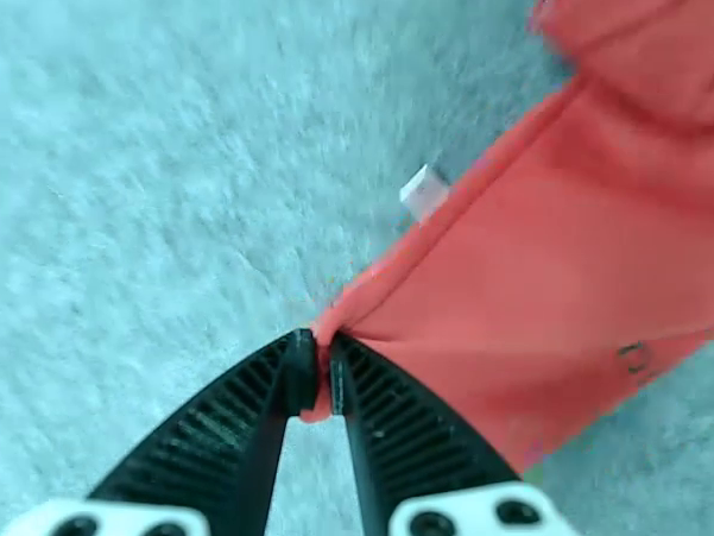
**how far away is pixel (234, 353) from the camera in this shot
(in centimeters)**
Around 22.7cm

**I need to know if pixel (446, 96) is closer than 40cm to the camera. (Y/N)**
Y

**From the camera's point of view, is the small white tag at (424, 191) more than 10cm away? (Y/N)**
Y

**Camera distance of pixel (275, 246)? (in centimeters)**
Around 21.4cm

**What is the depth value of pixel (278, 188)? (in centimeters)**
Around 20.7cm

**does pixel (395, 30) exceed 9cm in distance from the camera
(Y/N)**
Y

**Estimate depth: pixel (140, 132). (in centimeters)**
Around 20.0cm

